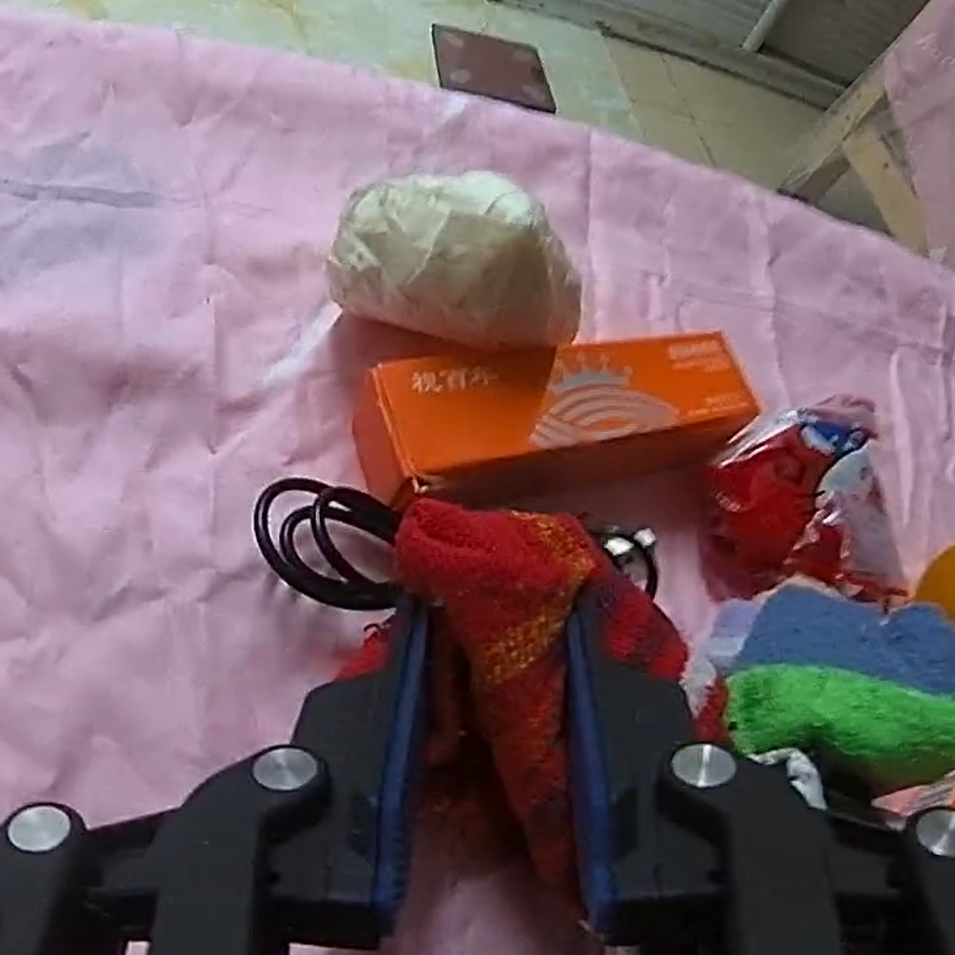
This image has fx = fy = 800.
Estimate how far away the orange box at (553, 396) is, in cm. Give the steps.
Real size ≈ 2.8 cm
Edges: (550, 350), (560, 484)
Size in the image = √((560 − 550)² + (484 − 350)²) = 134 px
Depth = focal length × real size ÷ size in the image = 800 × 2.8 ÷ 134 = 16.7 cm
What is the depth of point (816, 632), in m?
0.138
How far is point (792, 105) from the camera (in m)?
2.150
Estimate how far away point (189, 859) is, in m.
0.062
